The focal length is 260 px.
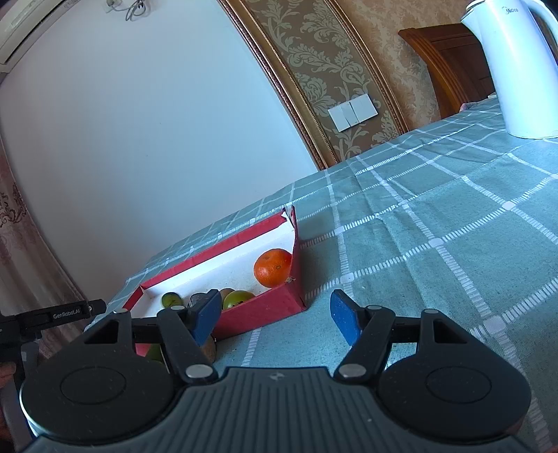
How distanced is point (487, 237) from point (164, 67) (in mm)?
1061

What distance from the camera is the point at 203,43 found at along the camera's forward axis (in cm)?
75.4

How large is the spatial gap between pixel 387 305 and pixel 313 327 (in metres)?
0.061

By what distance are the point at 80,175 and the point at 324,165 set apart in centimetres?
99.5

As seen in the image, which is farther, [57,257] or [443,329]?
[57,257]

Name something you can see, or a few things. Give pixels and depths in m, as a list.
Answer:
- checked tablecloth (436, 226): 0.221 m

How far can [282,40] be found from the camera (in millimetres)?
729

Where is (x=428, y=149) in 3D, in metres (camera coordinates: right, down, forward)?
(0.282, -0.154, 0.406)

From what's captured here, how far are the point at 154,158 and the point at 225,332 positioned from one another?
2.808 feet

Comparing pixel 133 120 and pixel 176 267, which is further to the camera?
pixel 133 120

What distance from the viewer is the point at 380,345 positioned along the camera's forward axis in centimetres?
6.7

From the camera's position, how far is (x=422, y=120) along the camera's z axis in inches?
35.48

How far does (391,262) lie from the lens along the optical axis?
0.213 metres

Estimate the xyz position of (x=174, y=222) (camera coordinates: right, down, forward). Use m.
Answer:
(-0.391, -0.040, 0.958)

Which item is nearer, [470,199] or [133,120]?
[470,199]

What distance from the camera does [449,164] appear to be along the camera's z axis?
12.42 inches

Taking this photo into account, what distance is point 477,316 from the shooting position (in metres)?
0.119

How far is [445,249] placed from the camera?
0.613ft
